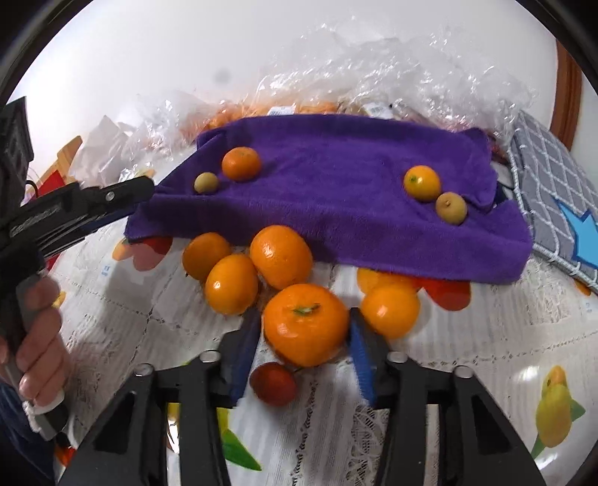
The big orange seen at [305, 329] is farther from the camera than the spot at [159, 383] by 3.4 centimeters.
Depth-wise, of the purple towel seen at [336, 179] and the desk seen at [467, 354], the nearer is the desk.
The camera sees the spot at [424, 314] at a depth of 12.4 centimeters.
